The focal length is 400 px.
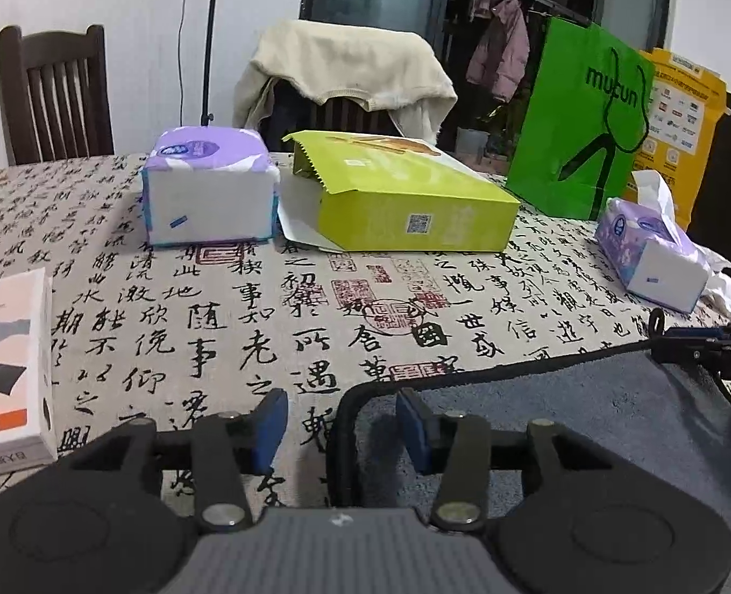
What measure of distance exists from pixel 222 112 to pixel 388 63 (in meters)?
0.71

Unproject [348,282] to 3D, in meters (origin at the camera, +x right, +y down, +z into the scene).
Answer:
(-0.012, -0.010, 0.274)

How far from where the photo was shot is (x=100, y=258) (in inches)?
9.82

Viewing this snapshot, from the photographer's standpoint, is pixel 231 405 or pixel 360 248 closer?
pixel 231 405

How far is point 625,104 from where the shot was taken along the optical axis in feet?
1.38

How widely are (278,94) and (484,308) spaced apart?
104.2cm

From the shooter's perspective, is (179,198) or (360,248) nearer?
(179,198)

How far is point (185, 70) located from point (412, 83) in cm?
83.9

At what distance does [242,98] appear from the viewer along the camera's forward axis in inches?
40.78

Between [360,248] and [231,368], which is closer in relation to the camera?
[231,368]

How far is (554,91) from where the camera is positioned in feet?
1.44

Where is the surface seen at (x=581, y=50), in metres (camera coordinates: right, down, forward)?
(0.277, -0.307, 0.381)

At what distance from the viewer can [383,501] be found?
0.424ft

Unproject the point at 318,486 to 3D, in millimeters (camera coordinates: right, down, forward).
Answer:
(-18, 75, 146)

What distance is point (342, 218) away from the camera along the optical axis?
0.30 meters

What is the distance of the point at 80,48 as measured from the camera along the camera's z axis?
59.6cm

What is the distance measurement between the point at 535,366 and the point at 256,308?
16.9cm

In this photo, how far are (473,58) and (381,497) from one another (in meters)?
3.29

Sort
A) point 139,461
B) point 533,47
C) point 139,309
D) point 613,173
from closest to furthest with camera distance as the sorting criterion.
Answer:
point 139,461 → point 139,309 → point 613,173 → point 533,47

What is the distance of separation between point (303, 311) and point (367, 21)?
75.87 inches

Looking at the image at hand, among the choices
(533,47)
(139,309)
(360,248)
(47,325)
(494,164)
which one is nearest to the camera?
(47,325)

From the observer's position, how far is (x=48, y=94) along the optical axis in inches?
20.33

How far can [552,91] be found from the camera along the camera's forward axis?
0.44 metres
